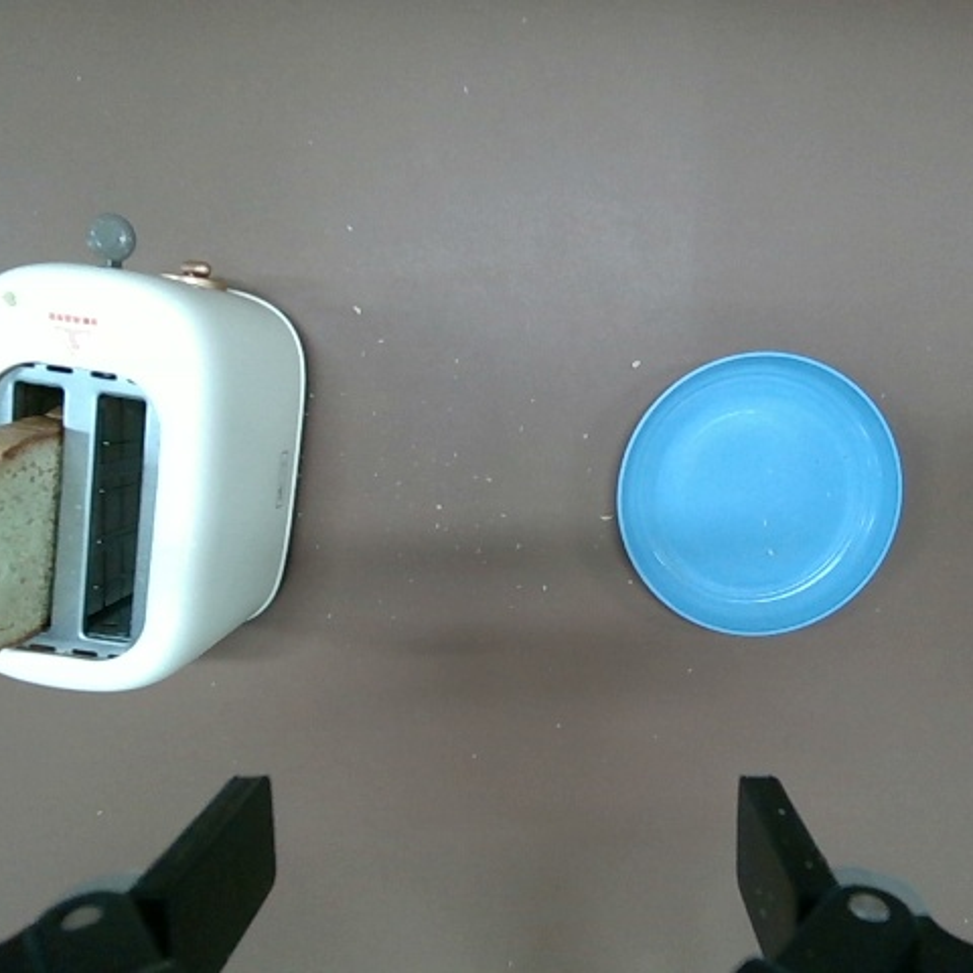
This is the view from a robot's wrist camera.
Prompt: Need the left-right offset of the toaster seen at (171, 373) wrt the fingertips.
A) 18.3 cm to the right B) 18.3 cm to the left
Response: B) 18.3 cm to the left

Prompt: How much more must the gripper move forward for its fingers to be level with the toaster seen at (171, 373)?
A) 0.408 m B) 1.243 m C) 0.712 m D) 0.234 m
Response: D) 0.234 m

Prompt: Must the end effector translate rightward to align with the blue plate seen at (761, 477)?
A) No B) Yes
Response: B) Yes

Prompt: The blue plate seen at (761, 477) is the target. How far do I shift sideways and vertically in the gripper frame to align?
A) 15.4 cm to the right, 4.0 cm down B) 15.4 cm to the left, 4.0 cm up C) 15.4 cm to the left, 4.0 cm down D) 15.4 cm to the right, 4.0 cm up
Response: D) 15.4 cm to the right, 4.0 cm up

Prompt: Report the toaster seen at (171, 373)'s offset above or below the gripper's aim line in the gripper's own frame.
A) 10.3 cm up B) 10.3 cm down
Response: A) 10.3 cm up

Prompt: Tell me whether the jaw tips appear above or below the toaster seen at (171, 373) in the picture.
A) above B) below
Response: B) below

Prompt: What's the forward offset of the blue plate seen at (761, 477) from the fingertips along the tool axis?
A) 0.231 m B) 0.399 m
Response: B) 0.399 m

